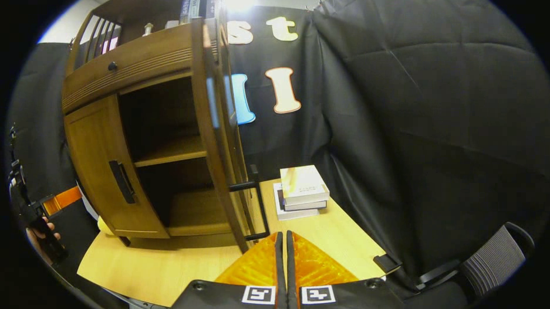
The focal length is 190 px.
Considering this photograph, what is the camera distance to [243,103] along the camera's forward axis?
960 mm

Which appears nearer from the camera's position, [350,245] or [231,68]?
[350,245]

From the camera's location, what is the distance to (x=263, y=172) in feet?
3.567

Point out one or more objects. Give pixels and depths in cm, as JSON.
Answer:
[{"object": "table", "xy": [152, 267], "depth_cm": 42.4}]

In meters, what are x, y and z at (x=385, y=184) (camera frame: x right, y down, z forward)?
(0.565, 0.174, 0.827)

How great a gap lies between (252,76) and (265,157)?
1.769 feet

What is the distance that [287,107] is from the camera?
1059 mm

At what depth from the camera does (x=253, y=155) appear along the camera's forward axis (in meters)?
1.054

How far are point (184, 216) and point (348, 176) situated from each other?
924 millimetres

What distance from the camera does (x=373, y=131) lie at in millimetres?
867

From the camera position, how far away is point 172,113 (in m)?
0.672

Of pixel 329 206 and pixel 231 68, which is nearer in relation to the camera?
pixel 329 206

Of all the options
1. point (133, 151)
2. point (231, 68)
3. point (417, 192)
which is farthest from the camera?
point (231, 68)

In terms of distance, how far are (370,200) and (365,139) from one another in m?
0.396

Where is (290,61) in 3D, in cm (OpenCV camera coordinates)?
(9.2, -65.3, 102.3)

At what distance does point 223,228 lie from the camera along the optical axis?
1.800 feet

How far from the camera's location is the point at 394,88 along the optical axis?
0.655m

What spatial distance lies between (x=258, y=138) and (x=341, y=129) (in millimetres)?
477
